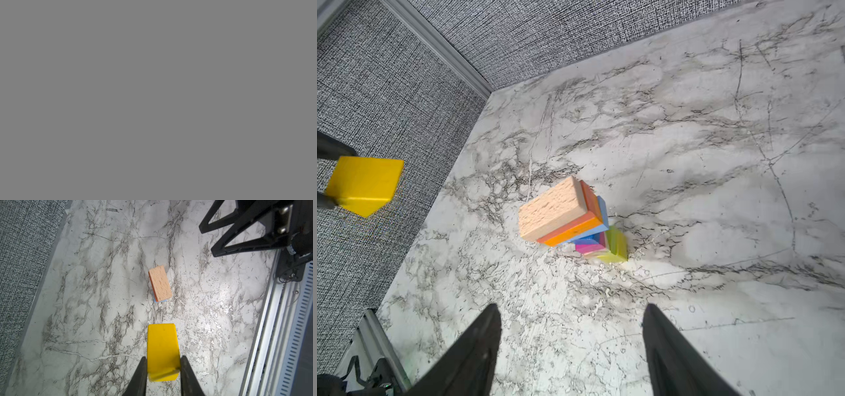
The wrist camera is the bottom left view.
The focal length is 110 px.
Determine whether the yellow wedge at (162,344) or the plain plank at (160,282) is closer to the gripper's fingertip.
the yellow wedge
